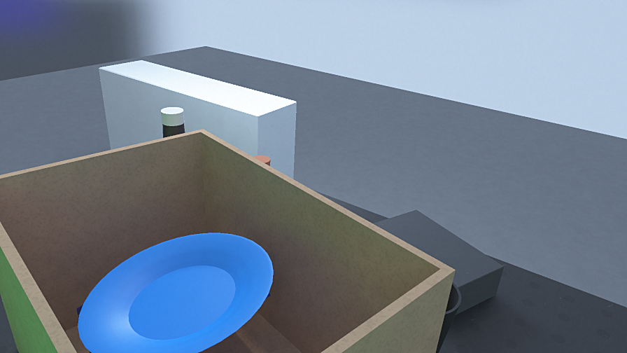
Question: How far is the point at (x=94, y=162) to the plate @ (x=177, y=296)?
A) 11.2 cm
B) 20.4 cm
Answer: B

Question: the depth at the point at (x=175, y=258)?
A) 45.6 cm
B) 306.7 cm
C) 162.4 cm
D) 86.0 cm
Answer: A

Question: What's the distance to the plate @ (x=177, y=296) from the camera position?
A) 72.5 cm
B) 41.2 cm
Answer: B

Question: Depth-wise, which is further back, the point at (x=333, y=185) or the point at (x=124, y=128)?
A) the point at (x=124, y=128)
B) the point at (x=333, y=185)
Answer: B

